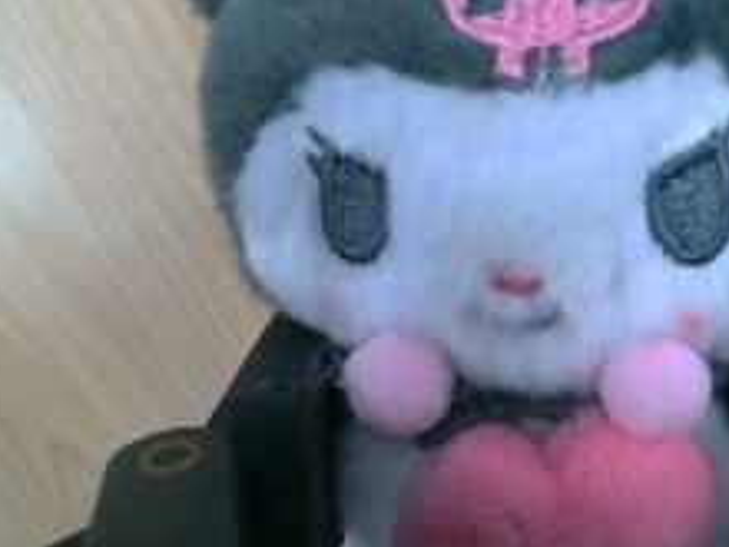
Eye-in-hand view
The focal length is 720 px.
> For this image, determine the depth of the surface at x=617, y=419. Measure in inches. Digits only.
2.8
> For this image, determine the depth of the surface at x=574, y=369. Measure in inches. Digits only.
2.8
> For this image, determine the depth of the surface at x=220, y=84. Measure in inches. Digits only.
2.9
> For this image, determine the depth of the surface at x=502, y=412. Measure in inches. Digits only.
3.0
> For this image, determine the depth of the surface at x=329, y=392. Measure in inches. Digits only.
3.1
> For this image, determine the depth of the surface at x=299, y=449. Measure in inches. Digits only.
2.9
